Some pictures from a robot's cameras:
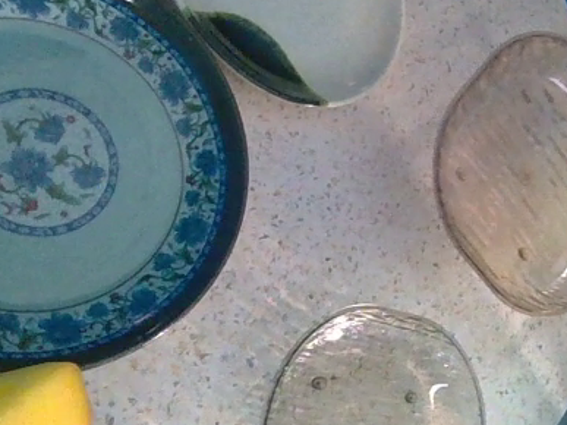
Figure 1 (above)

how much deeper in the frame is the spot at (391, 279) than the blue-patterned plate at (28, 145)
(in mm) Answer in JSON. {"value_mm": 96}
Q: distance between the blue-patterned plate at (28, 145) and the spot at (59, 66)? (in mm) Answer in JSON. {"value_mm": 33}
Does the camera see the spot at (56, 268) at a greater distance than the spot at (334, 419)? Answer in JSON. {"value": false}
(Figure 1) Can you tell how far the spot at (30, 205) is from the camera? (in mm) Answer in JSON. {"value_mm": 208}
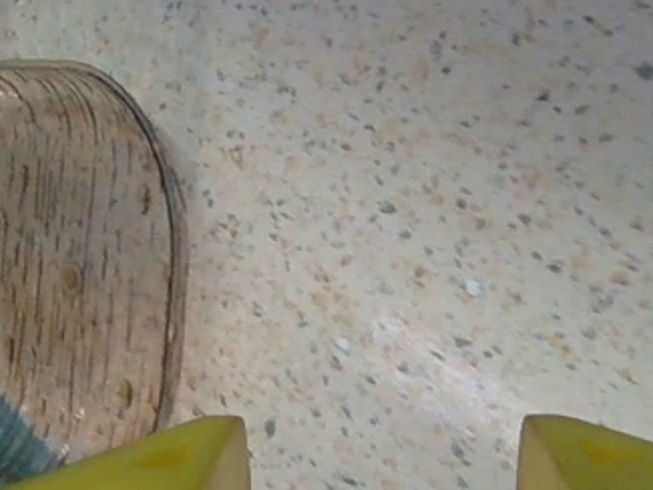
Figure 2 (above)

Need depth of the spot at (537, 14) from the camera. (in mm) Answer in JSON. {"value_mm": 172}
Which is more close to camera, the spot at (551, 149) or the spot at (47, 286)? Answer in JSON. {"value": "spot at (551, 149)"}
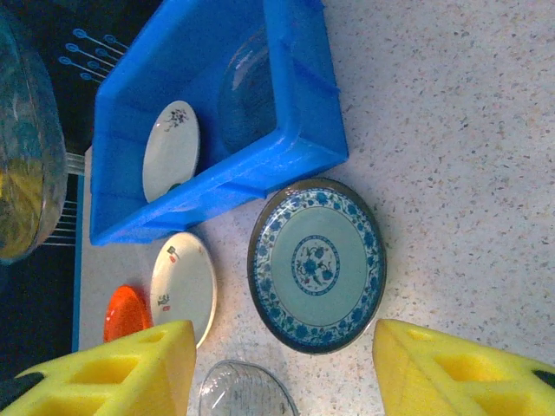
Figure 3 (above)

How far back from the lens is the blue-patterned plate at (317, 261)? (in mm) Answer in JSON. {"value_mm": 304}
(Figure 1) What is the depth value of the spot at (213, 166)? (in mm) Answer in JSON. {"value_mm": 243}
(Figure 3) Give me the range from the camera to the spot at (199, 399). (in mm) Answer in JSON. {"value_mm": 391}
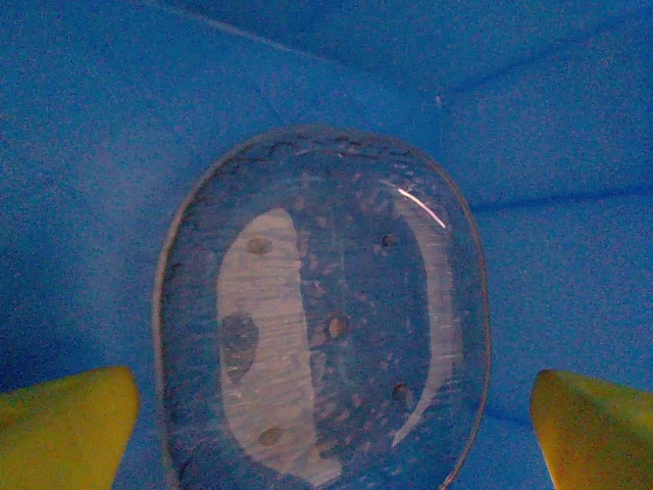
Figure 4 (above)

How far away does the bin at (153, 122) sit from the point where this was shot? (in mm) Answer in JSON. {"value_mm": 118}
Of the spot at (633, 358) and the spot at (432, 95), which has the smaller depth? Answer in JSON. {"value": "spot at (633, 358)"}
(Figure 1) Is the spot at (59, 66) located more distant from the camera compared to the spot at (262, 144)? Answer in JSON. {"value": false}
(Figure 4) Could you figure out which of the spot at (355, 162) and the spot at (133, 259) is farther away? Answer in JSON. {"value": "spot at (355, 162)"}
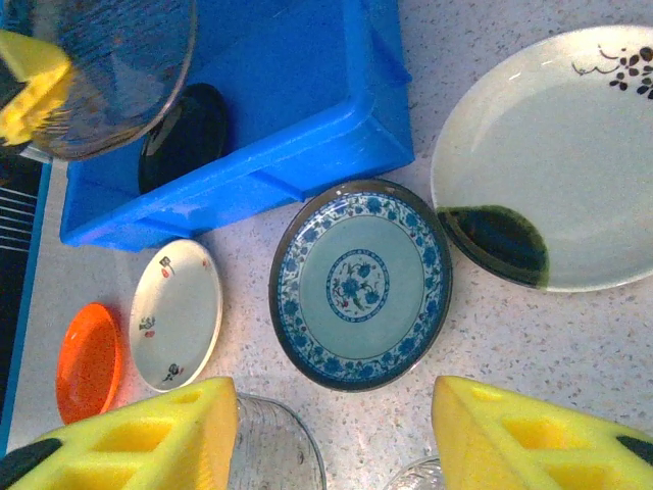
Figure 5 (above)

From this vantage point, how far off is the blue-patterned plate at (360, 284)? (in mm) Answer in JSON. {"value_mm": 294}
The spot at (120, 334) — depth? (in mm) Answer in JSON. {"value_mm": 476}
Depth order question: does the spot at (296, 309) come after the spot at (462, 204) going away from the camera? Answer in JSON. {"value": true}
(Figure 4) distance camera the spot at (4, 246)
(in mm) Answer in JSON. {"value_mm": 97}
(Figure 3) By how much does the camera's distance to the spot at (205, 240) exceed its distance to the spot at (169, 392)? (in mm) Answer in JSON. {"value_mm": 359}
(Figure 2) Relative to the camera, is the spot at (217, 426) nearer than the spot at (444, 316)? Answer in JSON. {"value": true}
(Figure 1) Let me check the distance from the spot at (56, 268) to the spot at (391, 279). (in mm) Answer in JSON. {"value_mm": 169}
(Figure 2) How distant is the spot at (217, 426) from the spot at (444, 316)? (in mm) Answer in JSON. {"value_mm": 109}
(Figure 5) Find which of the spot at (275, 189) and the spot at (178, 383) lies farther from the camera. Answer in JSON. {"value": "spot at (178, 383)"}
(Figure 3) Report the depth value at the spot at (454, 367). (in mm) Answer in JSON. {"value_mm": 71}
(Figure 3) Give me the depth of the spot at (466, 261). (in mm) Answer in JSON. {"value_mm": 225}
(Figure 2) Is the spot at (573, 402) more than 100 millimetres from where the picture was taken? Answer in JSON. {"value": true}
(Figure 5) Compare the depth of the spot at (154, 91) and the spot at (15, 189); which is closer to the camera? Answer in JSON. {"value": "spot at (154, 91)"}
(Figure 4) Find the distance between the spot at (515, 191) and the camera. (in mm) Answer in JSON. {"value_mm": 169}
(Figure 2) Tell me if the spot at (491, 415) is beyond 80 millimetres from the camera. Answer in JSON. {"value": true}
